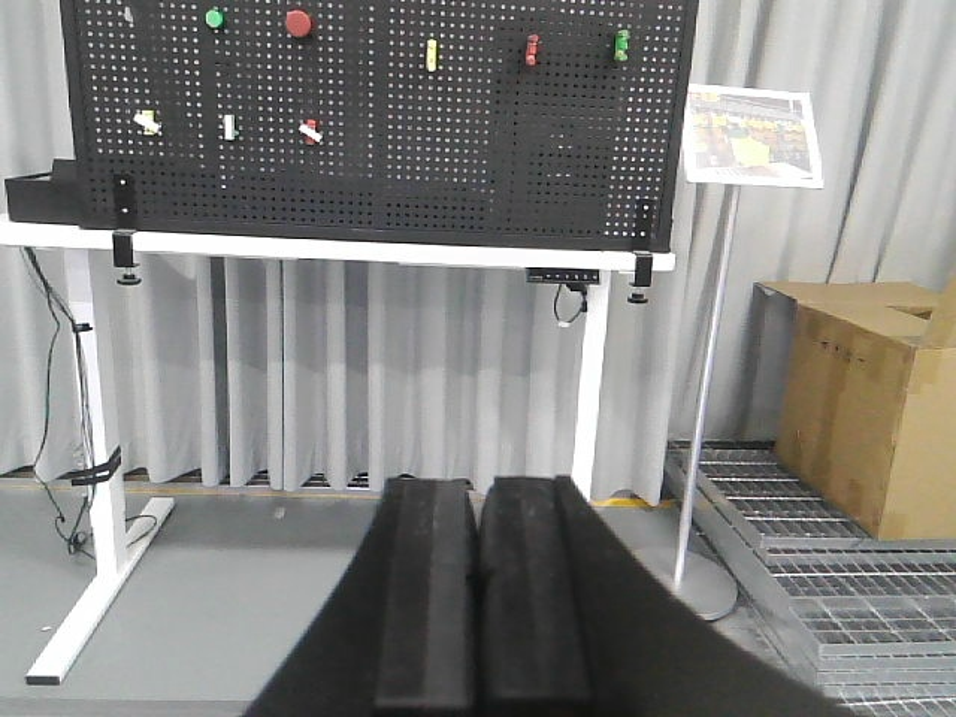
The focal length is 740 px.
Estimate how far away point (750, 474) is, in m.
1.987
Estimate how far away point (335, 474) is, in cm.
211.2
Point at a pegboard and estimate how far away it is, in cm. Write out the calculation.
Pixel: (387, 172)
Endpoints: (71, 109), (680, 126)
Size in the image = √((680 - 71)² + (126 - 109)²) = 609 px
Actual size ≈ 97.7 cm
Distance = focal length · actual size / size in the image = 740 · 97.7 / 609 = 118.7 cm
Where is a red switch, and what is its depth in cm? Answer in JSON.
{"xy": [309, 136], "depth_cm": 119.8}
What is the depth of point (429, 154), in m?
1.226
